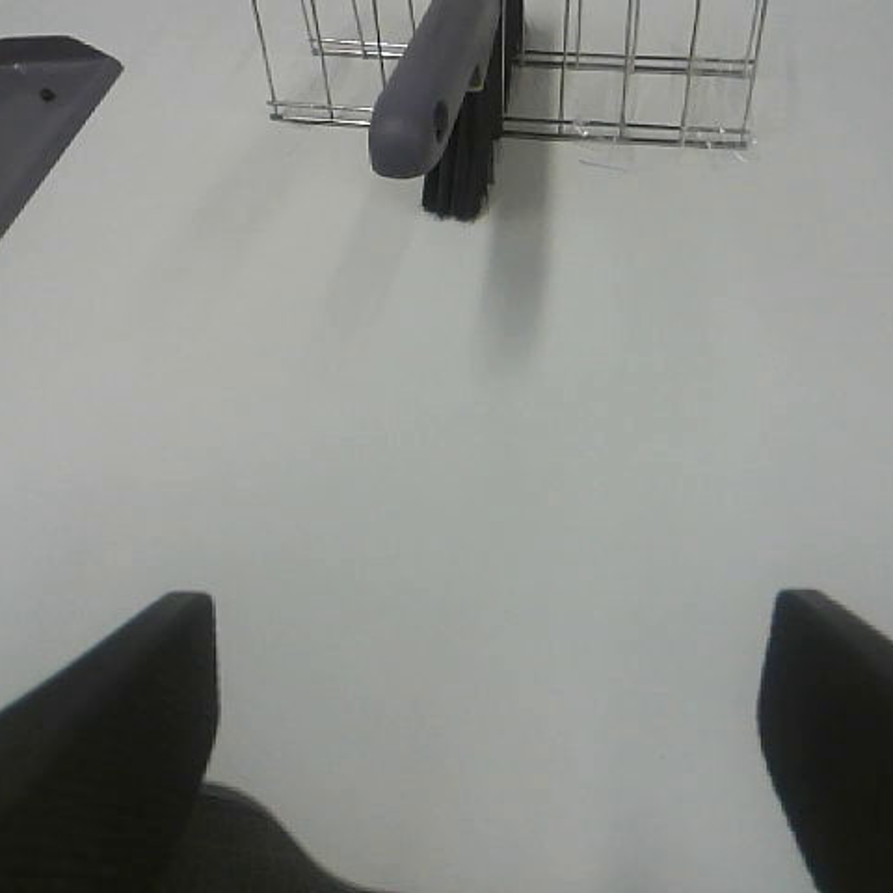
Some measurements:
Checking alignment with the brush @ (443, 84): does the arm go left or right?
Left for the brush @ (443, 84).
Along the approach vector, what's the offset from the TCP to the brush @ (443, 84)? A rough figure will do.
About 12 in.
